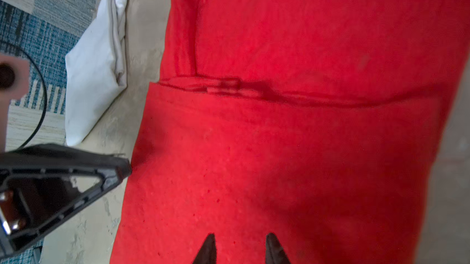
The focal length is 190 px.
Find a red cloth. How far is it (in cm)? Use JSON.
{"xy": [299, 100], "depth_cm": 11.5}
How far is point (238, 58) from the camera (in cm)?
14.7
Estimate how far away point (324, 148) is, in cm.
10.4
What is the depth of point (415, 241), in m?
0.09
